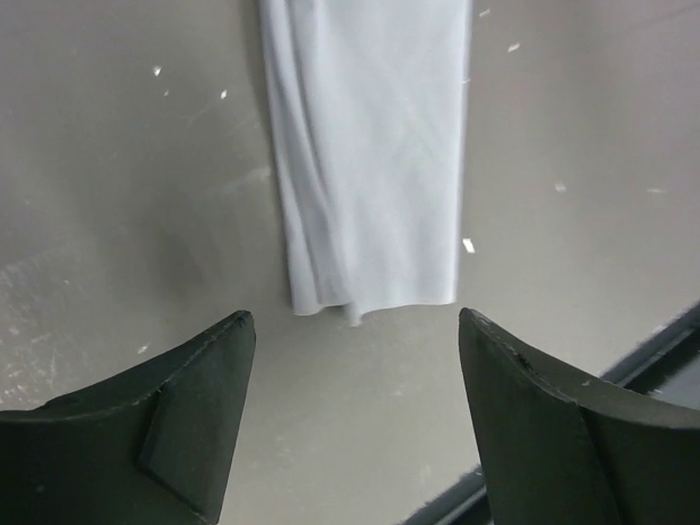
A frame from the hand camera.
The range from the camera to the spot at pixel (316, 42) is 15.8 centimetres.
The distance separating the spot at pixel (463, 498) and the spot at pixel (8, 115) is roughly 26.1 centimetres.
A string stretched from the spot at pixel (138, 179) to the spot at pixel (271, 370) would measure 8.5 centimetres.
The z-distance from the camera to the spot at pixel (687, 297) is 28.6 centimetres.
